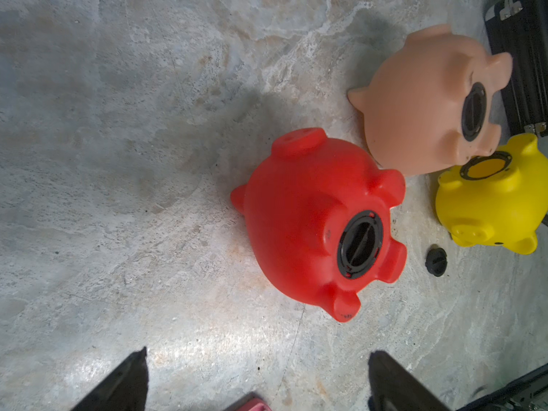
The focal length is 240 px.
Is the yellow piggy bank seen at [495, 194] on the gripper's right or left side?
Right.
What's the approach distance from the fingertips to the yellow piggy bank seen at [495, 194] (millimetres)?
Around 194 mm.
